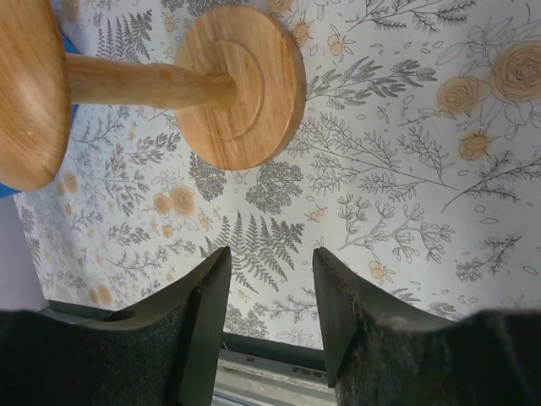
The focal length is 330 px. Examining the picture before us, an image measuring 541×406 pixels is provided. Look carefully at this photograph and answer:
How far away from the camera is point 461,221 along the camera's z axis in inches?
10.28

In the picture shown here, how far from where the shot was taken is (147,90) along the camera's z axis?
0.232m

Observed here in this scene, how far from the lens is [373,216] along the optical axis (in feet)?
0.978

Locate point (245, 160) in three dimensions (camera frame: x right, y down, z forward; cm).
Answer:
(-2.8, -4.6, 33.0)

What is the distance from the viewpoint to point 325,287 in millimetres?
112

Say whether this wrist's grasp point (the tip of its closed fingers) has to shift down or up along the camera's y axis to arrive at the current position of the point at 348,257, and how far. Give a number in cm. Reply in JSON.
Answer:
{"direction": "down", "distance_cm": 3.0}

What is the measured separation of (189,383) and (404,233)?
250 millimetres

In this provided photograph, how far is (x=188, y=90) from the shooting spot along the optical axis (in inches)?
10.34

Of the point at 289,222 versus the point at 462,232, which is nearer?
the point at 462,232

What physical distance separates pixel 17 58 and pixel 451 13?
0.264 m

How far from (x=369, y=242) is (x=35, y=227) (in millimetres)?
676

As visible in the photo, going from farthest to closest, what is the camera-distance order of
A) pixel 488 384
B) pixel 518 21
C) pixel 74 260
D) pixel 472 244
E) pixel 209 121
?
pixel 74 260 → pixel 209 121 → pixel 472 244 → pixel 518 21 → pixel 488 384

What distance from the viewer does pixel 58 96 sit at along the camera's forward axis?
140 mm

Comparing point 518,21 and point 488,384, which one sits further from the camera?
point 518,21

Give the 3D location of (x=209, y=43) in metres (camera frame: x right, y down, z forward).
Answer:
(-0.062, -0.157, 0.317)

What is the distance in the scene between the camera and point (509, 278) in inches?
9.97

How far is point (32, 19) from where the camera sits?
5.15 inches

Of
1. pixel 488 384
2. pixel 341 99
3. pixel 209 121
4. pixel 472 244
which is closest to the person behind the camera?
pixel 488 384

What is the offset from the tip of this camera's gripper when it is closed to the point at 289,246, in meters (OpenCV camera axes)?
(0.018, 0.024, 0.204)

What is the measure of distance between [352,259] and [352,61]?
17.8 cm

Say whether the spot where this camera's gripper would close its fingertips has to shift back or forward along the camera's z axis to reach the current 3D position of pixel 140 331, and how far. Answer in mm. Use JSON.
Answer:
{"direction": "back", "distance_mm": 100}

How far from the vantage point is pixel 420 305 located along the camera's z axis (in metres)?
0.294

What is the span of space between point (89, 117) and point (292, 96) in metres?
0.352

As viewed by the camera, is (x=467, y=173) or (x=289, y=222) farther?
(x=289, y=222)

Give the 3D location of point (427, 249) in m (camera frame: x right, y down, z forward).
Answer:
(0.131, 0.036, 0.280)

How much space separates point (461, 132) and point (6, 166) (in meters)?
0.287

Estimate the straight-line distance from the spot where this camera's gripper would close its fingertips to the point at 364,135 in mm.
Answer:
177
